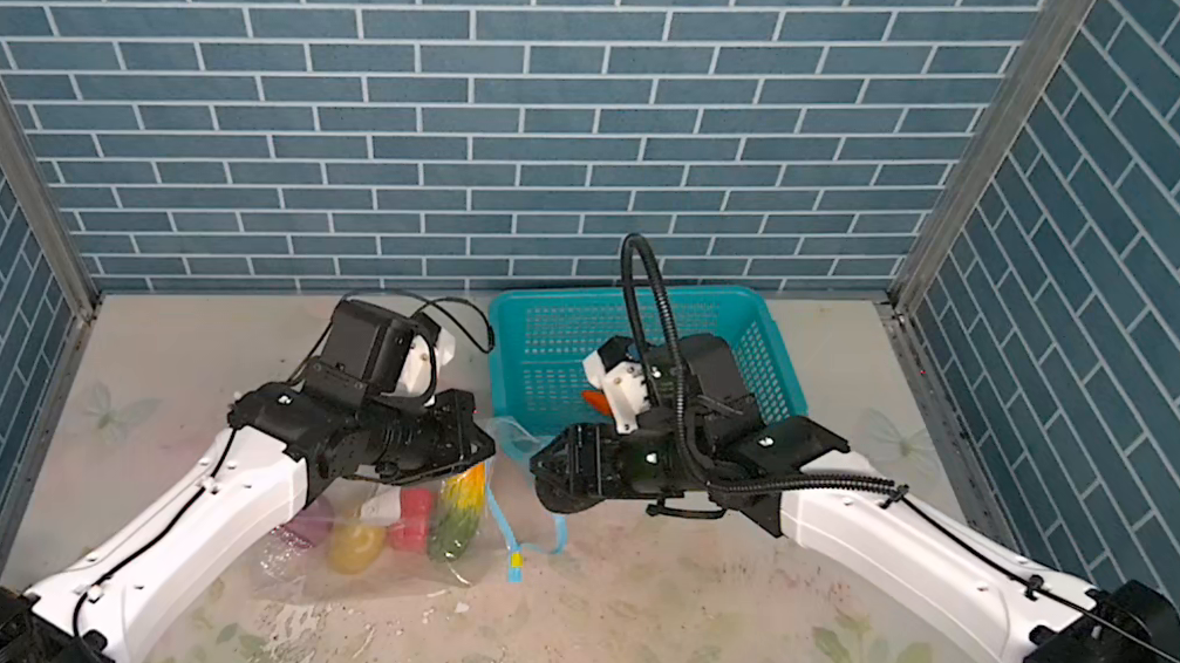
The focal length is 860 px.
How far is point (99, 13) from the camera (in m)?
0.94
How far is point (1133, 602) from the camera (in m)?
0.46
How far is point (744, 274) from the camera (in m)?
1.25
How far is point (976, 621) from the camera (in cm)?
48.6
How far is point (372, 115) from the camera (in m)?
1.04
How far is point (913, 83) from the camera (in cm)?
101.6
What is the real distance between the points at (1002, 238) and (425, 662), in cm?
86.3
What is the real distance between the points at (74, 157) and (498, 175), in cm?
53.7
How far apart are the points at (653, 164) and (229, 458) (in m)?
0.74
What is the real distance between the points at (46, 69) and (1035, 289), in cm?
117.3
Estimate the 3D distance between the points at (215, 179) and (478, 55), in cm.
37.9
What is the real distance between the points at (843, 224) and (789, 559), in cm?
48.7
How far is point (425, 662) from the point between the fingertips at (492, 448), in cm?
25.2
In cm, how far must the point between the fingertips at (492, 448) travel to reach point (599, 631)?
26.1
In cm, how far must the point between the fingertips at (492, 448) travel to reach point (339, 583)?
26.2
